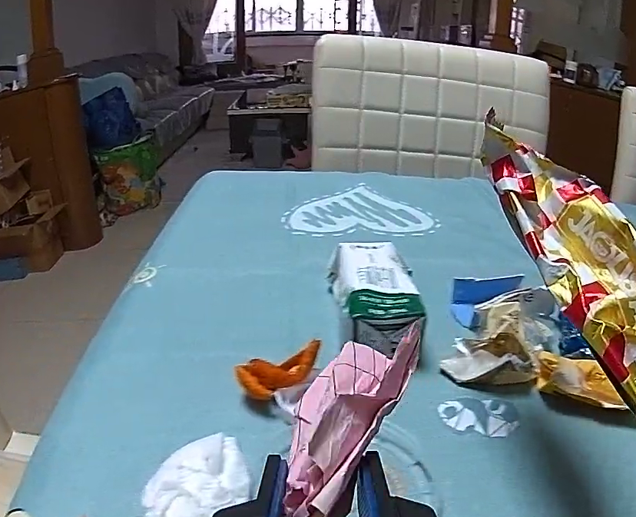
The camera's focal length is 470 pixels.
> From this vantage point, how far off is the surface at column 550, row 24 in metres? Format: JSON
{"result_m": 2.17}
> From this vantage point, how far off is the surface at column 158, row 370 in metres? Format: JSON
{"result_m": 0.28}
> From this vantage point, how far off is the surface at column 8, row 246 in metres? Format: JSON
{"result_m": 1.87}
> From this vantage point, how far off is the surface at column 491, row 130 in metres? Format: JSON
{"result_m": 0.20}
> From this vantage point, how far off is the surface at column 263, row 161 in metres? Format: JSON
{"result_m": 3.17}
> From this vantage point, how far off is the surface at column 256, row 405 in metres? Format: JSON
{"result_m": 0.26}
